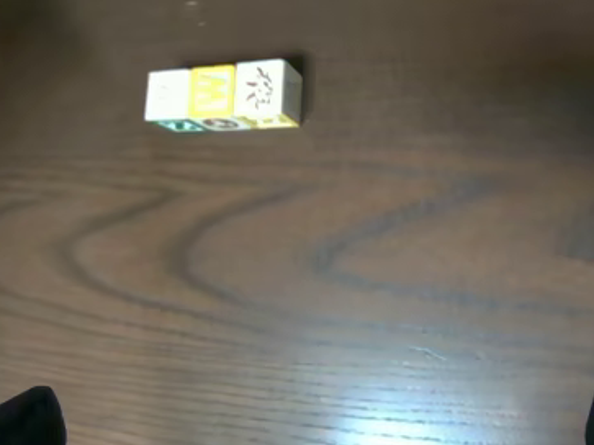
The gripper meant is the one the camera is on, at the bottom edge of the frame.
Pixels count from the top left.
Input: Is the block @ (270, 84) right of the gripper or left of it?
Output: Left.
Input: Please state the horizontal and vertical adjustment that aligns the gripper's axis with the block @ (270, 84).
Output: 0.025m left, 0.027m up.
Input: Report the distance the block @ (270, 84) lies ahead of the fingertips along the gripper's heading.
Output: 0.225m.
